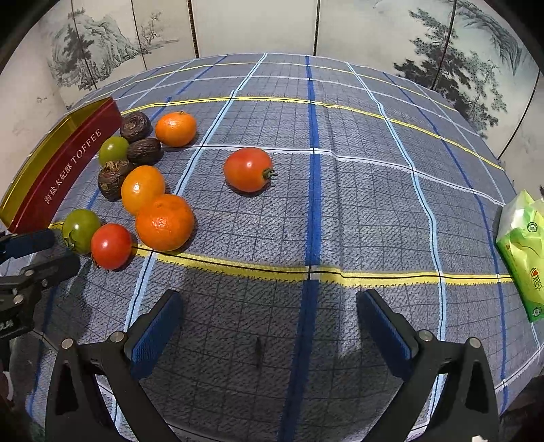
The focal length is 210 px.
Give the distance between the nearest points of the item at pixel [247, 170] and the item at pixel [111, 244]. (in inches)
3 in
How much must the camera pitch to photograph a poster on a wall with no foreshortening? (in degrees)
58 deg
